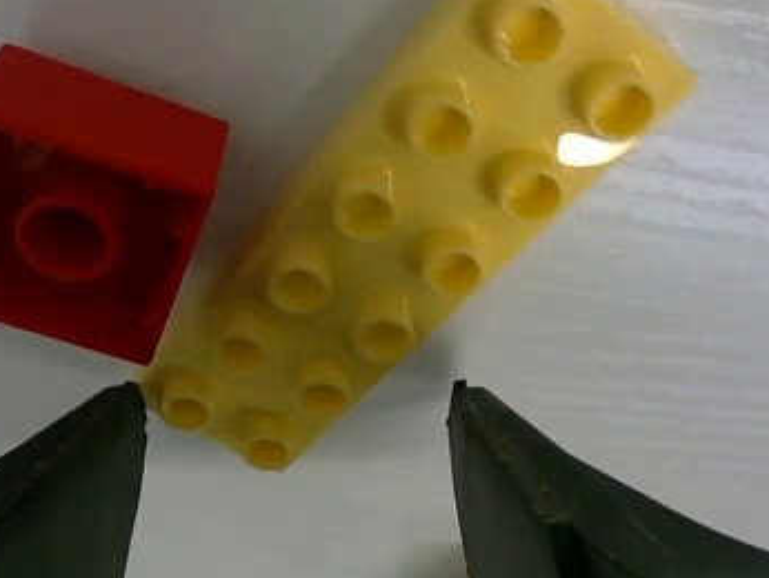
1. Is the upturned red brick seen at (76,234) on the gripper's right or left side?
left
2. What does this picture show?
It shows a close-up of a yellow and a red toy building brick on a whitish surface, with dark gripper fingers at the bottom.
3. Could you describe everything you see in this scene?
A long yellow toy brick with two rows of studs lies diagonally on a pale, shiny surface. To its left is a red brick showing its hollow underside, partly cut off by the edge of the photo. Two dark gripper fingers reach in from the bottom corners.
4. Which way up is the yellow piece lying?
Studs facing up
